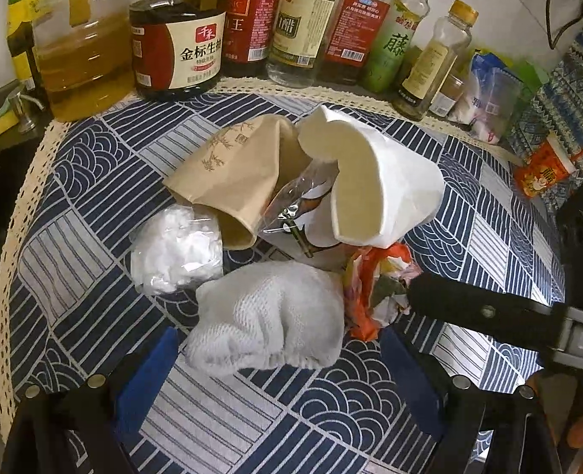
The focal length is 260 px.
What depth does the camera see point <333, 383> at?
About 15.3 cm
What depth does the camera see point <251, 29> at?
About 22.2 cm
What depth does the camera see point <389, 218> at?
About 11.1 cm
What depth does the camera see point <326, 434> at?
About 13.5 cm
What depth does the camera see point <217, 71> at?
About 24.6 cm
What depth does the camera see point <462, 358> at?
About 18.1 cm
